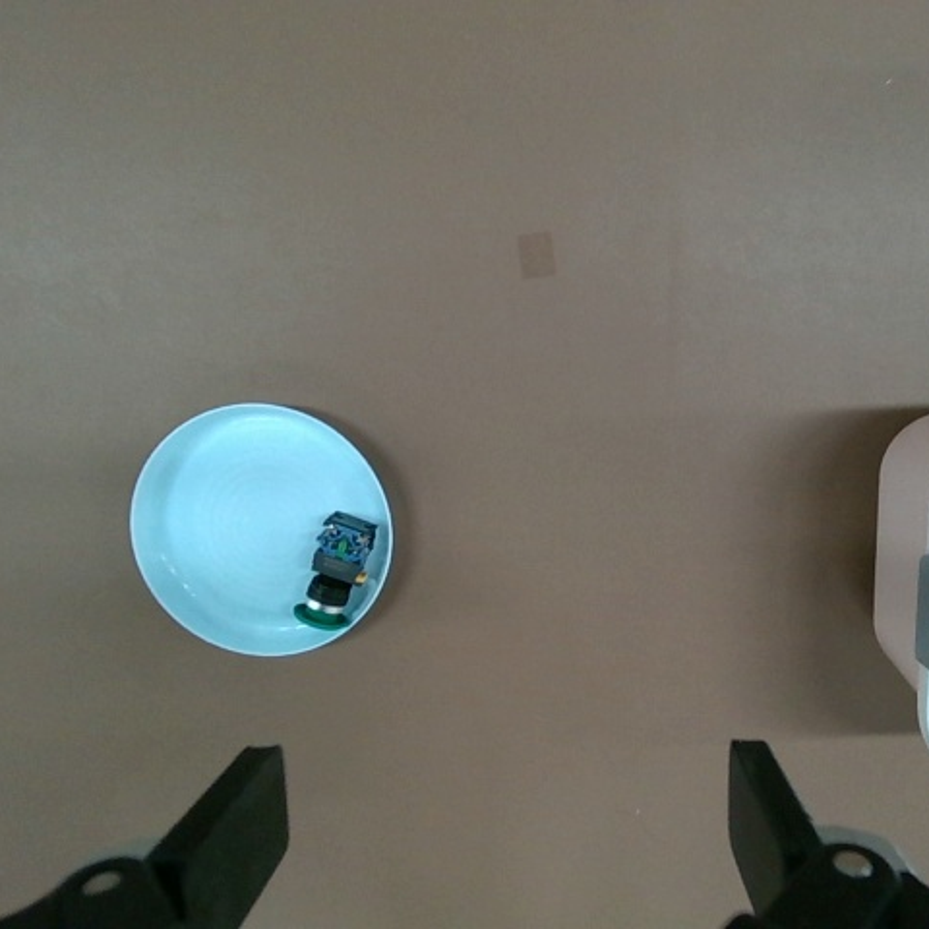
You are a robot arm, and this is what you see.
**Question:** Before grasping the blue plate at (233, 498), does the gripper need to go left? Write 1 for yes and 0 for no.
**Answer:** 1

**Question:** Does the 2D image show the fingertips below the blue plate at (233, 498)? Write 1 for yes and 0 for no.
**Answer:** 1

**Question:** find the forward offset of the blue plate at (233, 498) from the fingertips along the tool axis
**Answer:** Approx. 14.9 in

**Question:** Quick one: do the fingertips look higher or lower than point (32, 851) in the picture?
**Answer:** Higher

